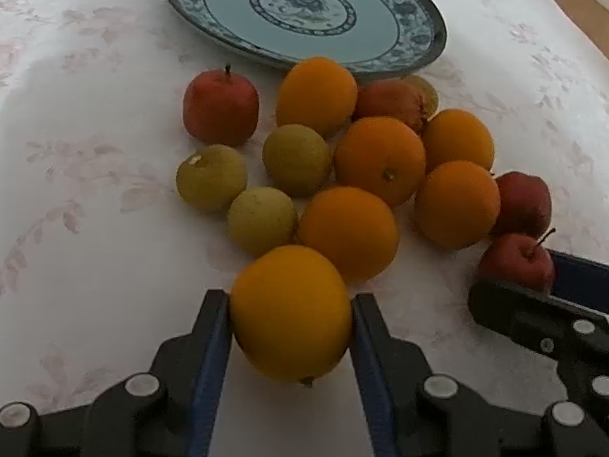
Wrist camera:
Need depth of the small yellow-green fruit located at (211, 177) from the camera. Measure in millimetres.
145 millimetres
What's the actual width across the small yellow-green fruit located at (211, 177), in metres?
0.025 metres
